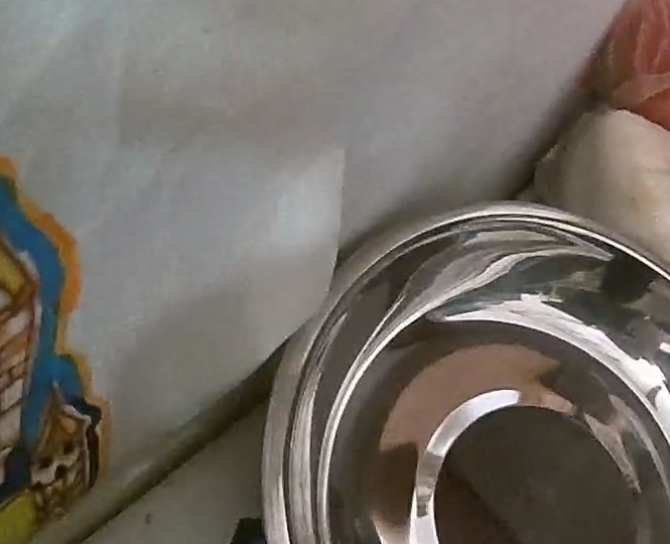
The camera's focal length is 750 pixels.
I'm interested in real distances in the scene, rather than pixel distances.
<question>need distance point (x=454, y=531) to point (x=165, y=309)
No need to be exact.</question>
<answer>Measured in 3D, the distance from point (x=454, y=531) to point (x=165, y=309) is 103mm.</answer>
<question>What's the camera depth reading for point (x=109, y=389)? No need to be exact.</question>
<answer>Measured from the camera, point (x=109, y=389) is 119mm away.</answer>
<question>i need the depth for point (x=493, y=481)
No need to be exact.</question>
<answer>Seen from the camera, point (x=493, y=481) lies at a depth of 192mm.</answer>
<question>How far away from the viewer does point (x=165, y=309) sit? No need to be exact.</question>
<answer>The estimated depth of point (x=165, y=309) from the camera is 118mm.</answer>
<question>dist point (x=288, y=227) to point (x=109, y=389)? No need to be exact.</question>
<answer>The direct distance between point (x=288, y=227) and point (x=109, y=389) works out to 43mm.</answer>
<question>Please determine how far apart point (x=389, y=72) and point (x=595, y=176) are. No need to be exact.</question>
<answer>The direct distance between point (x=389, y=72) and point (x=595, y=176) works out to 114mm.</answer>
<question>If I'm looking through this camera, how far away is point (x=595, y=176)? No need to be exact.</question>
<answer>From the lens, point (x=595, y=176) is about 225mm away.</answer>
